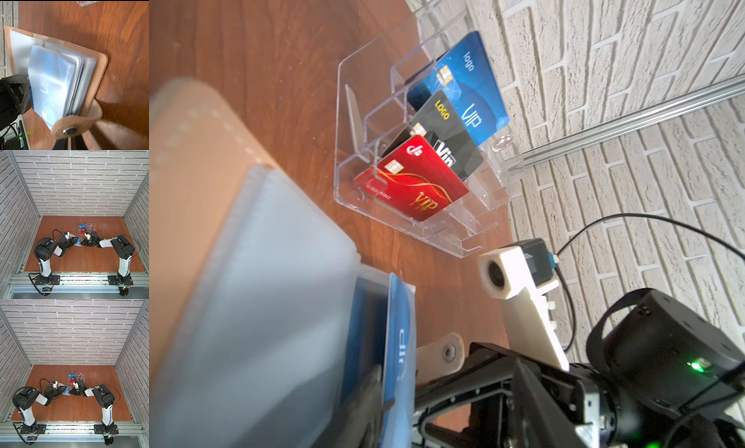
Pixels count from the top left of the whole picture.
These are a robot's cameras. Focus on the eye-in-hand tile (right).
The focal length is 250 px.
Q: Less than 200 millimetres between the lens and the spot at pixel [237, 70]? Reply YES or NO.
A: YES.
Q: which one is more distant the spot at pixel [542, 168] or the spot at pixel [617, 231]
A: The spot at pixel [542, 168].
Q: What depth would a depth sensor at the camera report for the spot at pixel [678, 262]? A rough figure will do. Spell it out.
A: Six hundred three millimetres.
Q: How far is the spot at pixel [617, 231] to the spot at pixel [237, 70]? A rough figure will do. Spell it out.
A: Seven hundred ninety-seven millimetres.
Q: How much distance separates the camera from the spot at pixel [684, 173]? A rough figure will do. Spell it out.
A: Six hundred forty-six millimetres.
